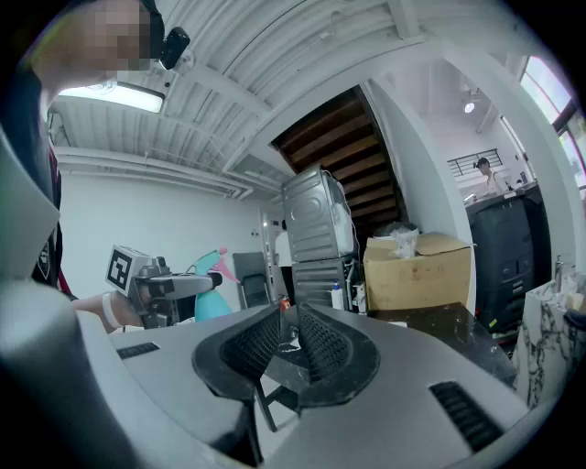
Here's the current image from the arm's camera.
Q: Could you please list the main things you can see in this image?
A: There are black gripper jaws, a cardboard box, stacked grey cases, a dark chair, a black-and-white marker, a ceiling light and some people.
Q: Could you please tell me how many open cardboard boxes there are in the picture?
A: One cardboard box.
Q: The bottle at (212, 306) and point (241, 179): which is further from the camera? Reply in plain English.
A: Between the bottle at (212, 306) and point (241, 179), the more distant from the lens is point (241, 179).
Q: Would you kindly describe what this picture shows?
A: A wide-angle view past a gripper's black jaws shows a white-walled room with a cardboard box on a dark surface, stacked silvery-grey cases, a dark chair, and a few people around.
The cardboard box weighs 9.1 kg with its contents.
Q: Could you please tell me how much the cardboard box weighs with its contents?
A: 9.1 kg
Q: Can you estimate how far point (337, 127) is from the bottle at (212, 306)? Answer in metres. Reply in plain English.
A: In the real scene, the bottle at (212, 306) and point (337, 127) are separated by 2.07 m, point to point.
